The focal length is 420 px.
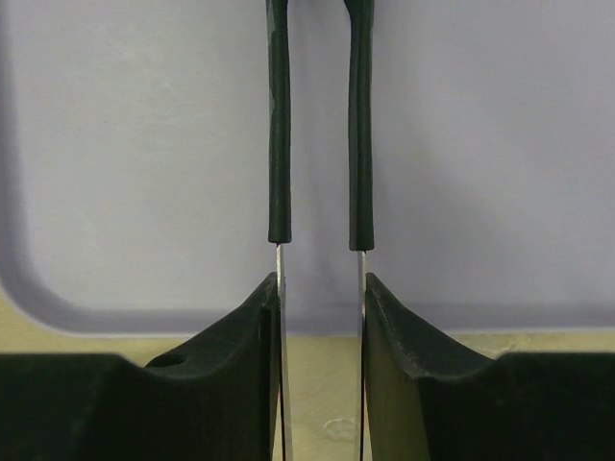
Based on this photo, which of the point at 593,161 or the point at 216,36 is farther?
the point at 593,161

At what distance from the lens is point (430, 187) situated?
184 millimetres

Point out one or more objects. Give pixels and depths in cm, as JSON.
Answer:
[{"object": "tray", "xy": [507, 144], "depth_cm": 18.3}]

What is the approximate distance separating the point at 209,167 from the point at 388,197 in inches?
3.04

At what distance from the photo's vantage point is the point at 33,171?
0.548 ft

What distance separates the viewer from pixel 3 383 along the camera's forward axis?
0.034 meters

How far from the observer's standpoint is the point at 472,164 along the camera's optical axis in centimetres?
18.3

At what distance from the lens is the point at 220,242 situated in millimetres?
179

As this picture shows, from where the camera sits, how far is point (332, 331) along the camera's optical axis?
0.190 m

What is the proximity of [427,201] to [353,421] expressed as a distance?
0.374ft

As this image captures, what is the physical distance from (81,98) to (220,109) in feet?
0.172

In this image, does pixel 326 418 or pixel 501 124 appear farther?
pixel 326 418

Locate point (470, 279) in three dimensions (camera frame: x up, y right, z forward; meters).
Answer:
(-0.023, 0.077, 0.193)

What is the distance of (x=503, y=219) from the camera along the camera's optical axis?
0.189m

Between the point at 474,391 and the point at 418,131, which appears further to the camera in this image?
the point at 418,131

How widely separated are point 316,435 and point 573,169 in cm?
17.7

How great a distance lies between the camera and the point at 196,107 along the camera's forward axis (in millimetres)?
168

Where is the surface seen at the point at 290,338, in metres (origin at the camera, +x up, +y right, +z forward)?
(-0.050, -0.008, 0.193)
